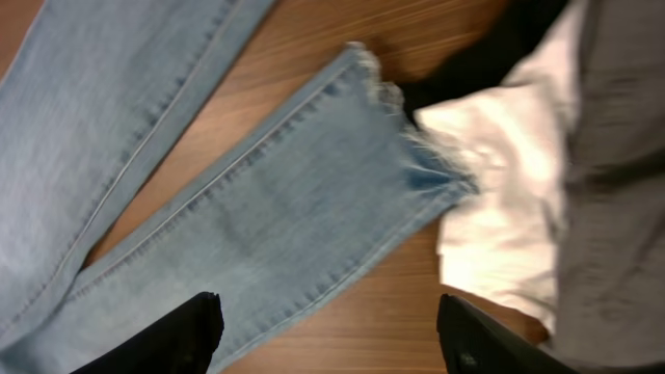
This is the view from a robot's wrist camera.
Point column 591, row 309 from point column 462, row 81, distance? (in mm) Format: JSON
Answer: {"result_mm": 168}
How do point column 591, row 309 and point column 463, row 285 compare, which is closer to the camera? Format: JSON
Answer: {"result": "point column 591, row 309"}
I need to know: is point column 36, row 167 nearer the camera than point column 462, row 81 is? Format: JSON
Answer: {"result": false}
If you measured straight from point column 463, row 285 to point column 596, row 44 with a ruler, what would you get? (in mm) Format: JSON
Answer: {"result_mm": 177}
What's the camera's distance to point column 491, row 351? (in mm) Format: JSON
Answer: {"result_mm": 65}
I want to know how far point column 527, row 169 is from the camera. (in mm) Format: JSON
Answer: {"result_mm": 210}
